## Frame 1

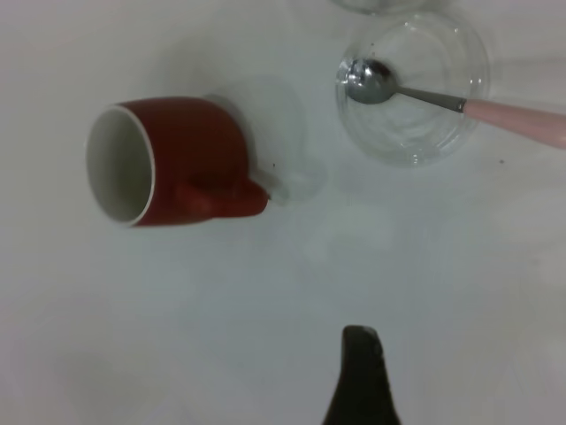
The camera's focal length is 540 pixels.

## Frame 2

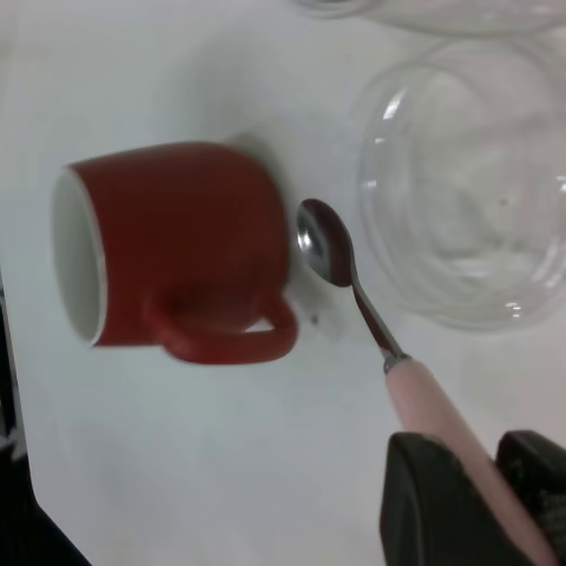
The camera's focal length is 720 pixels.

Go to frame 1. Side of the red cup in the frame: left.
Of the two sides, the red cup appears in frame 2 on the left.
